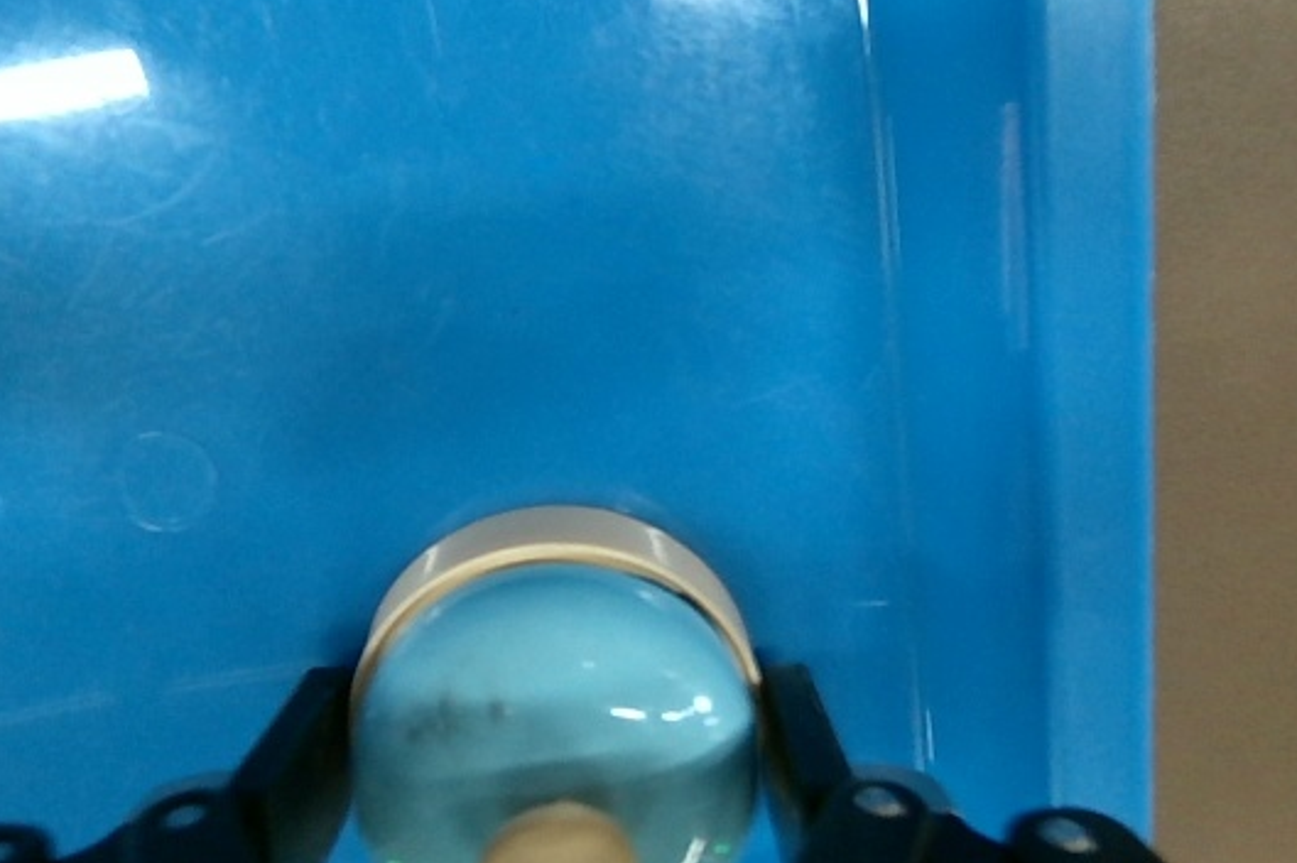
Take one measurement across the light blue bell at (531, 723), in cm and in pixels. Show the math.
True span ≈ 5.9 cm
Edge pixels: (351, 723), (761, 723)
Apparent span = 761 − 351 = 410 px
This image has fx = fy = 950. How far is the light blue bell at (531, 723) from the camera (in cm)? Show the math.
Distance from the camera = focal length × true span / apparent span = 950 × 5.9 / 410 = 13.7 cm
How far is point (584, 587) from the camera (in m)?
0.13
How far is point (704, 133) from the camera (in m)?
0.13
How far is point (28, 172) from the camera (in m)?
0.13
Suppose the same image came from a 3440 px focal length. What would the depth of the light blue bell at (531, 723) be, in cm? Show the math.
Distance from the camera = focal length × true span / apparent span = 3440 × 5.9 / 410 = 49.5 cm
